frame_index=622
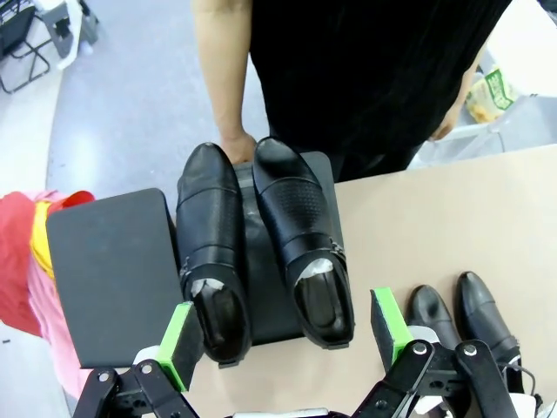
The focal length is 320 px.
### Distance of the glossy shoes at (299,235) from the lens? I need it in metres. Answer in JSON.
{"estimate_m": 0.344}

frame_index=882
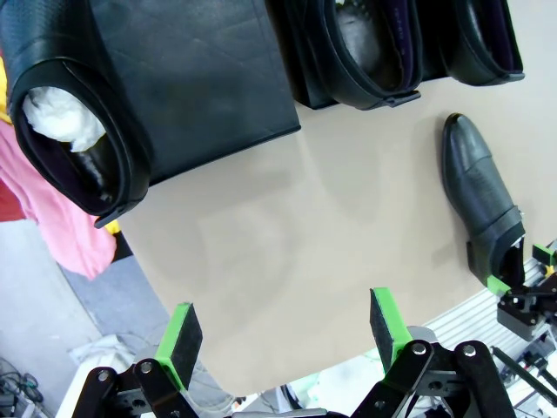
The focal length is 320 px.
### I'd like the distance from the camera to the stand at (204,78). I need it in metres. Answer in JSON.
{"estimate_m": 0.247}

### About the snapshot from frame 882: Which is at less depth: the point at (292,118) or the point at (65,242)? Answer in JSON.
{"estimate": "point at (292,118)"}

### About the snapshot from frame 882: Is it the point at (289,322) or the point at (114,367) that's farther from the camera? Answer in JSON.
{"estimate": "point at (114,367)"}

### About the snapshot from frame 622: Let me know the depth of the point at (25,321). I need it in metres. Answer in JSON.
{"estimate_m": 0.736}

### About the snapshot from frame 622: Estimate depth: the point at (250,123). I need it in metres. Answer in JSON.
{"estimate_m": 1.574}

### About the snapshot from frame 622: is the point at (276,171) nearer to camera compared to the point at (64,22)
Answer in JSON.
{"estimate": true}

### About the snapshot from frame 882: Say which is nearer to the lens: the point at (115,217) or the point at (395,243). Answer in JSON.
{"estimate": "point at (115,217)"}

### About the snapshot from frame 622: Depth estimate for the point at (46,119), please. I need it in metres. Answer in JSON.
{"estimate_m": 1.637}

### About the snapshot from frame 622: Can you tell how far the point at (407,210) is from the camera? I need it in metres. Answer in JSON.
{"estimate_m": 0.529}

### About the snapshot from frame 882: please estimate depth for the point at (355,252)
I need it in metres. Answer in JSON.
{"estimate_m": 0.406}

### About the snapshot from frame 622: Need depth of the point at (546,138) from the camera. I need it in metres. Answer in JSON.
{"estimate_m": 1.592}

